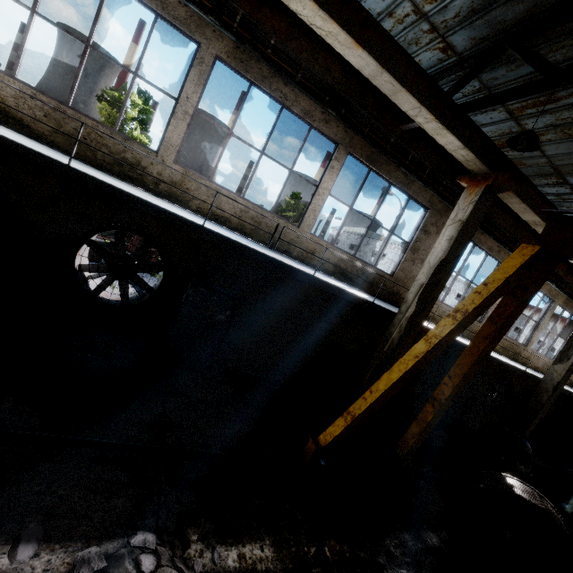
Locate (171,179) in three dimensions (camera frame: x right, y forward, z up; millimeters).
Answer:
(-2819, 7020, 2621)

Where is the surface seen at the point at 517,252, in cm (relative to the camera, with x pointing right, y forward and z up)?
(433, 539, 63)

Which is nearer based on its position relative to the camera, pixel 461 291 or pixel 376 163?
pixel 376 163

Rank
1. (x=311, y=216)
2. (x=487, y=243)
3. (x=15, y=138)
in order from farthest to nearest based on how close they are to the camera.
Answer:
(x=487, y=243)
(x=311, y=216)
(x=15, y=138)

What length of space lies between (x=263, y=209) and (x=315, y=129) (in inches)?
103

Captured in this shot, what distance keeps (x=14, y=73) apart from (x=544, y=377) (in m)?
17.4

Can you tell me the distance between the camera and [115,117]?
19.0 m

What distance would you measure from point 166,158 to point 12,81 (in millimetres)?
2960

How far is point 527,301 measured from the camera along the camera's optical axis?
5.75 m

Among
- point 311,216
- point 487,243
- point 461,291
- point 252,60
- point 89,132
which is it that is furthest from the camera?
point 461,291

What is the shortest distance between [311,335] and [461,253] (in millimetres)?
5091

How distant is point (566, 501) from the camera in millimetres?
9805

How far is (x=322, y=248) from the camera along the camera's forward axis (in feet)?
29.4

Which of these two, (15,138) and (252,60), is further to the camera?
(252,60)

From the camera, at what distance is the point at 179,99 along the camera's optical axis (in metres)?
6.60

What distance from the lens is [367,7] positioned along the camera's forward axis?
19.6 ft

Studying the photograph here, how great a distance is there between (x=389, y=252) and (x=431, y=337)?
116ft

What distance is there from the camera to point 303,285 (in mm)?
9117

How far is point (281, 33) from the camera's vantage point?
271 inches

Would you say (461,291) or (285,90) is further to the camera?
(461,291)

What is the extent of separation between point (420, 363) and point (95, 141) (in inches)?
332

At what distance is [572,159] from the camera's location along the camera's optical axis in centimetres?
743

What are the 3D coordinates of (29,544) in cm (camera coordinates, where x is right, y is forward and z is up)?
(-300, 334, -301)
